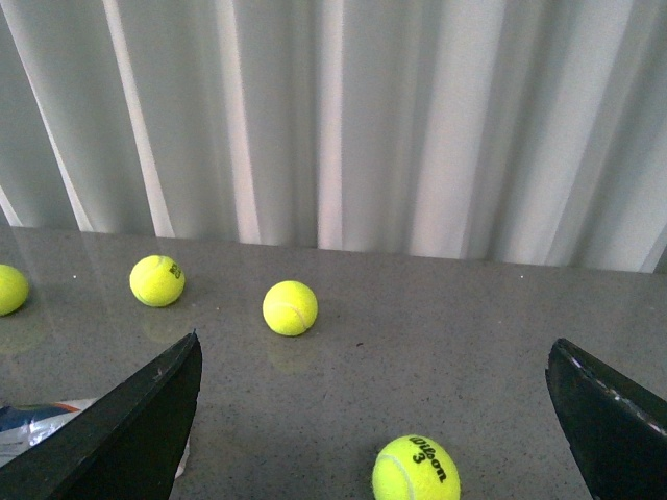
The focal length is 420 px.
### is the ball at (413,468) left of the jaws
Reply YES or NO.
NO

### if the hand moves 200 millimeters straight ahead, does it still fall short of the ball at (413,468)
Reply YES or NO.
NO

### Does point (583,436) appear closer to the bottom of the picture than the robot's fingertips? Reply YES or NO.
YES.

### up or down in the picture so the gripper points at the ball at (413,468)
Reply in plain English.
Shift down.

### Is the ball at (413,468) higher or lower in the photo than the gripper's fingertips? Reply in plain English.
In the photo, the ball at (413,468) appears lower than the gripper's fingertips.

